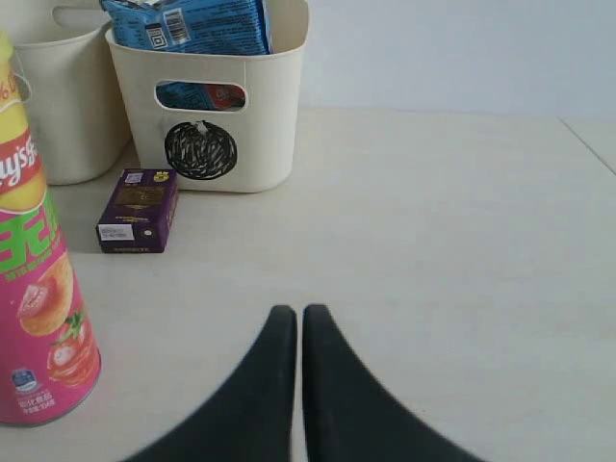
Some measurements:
Input: how far ahead along the gripper direction is the tall pink chip can at [50, 358]
(in centimeters) Format: JSON
Output: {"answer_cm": 10.9}
Input: In order to align with the dark purple carton at [136, 221], should the arm translate left or right? Format: JSON
Output: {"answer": "left"}
Input: how much do i slide the jaws over and up or down so they're lined up on the tall pink chip can at [50, 358]
(in centimeters) Format: JSON Use signs: + is left and up.
Output: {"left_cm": 13.3, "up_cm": -8.9}
Input: Estimate the distance from the fingertips to the circle bin at [257, 132]. (in centimeters) Format: JSON
Output: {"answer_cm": 33.0}
